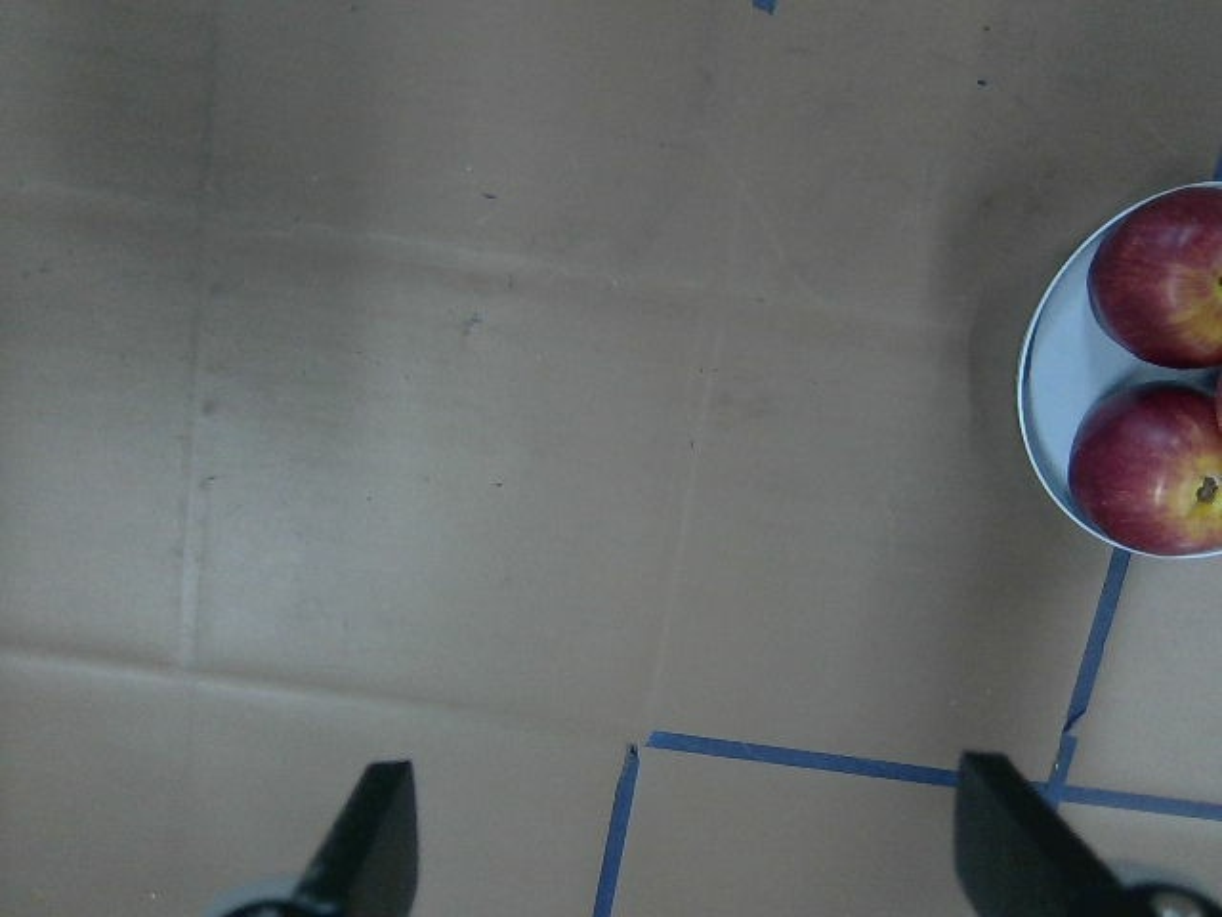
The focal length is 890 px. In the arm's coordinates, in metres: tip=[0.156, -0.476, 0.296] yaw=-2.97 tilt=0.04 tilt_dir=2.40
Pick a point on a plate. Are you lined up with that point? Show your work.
Plate: at (1051, 381)
Spot straight below the gripper: (628, 496)
Error right in the image ≈ 0.211 m
Error up in the image ≈ 0.055 m
Image right, in the arm's axes = (cos(yaw), sin(yaw)) = (cos(-2.97), sin(-2.97)) = (-0.985, -0.171)
Image up, in the arm's axes = (-sin(yaw), cos(yaw)) = (0.171, -0.985)
Move = error right * image right + error up * image up = 0.211 * (-0.985, -0.171) + 0.055 * (0.171, -0.985) = (-0.198, -0.090) m
Goal = tip + move = (0.156, -0.476) + (-0.198, -0.090) = (-0.042, -0.566) m
Distance to move = sqrt((-0.198)^2 + (-0.090)^2) = 0.217 m
Lined up (within 0.02 m)? 0.217 >= 0.02, so no
